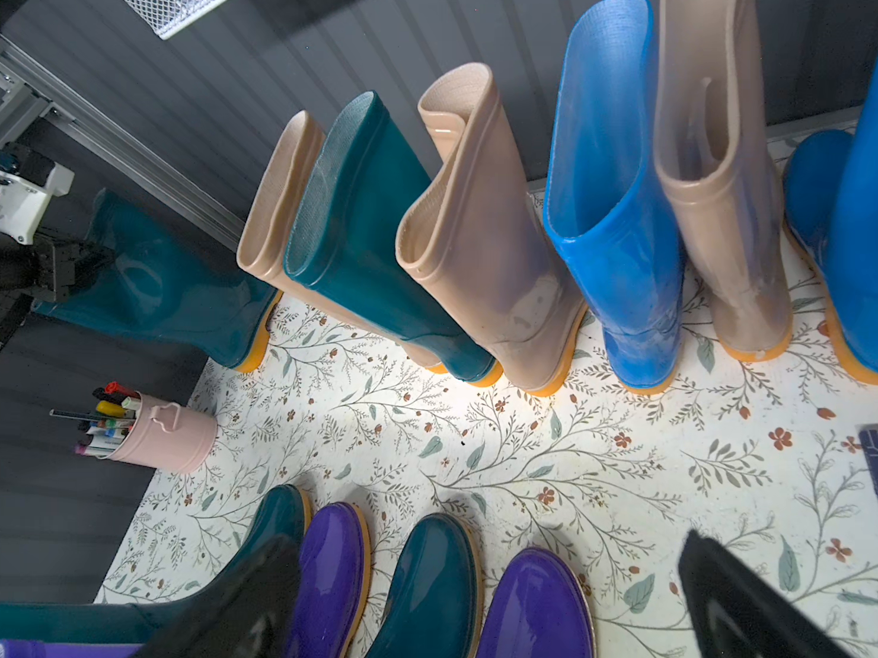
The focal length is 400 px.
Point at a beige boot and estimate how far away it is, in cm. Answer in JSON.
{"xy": [472, 245], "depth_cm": 24.9}
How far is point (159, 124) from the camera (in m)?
0.660
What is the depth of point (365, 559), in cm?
43.1
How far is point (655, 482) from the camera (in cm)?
36.2
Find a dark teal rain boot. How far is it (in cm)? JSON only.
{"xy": [175, 297], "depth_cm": 57.5}
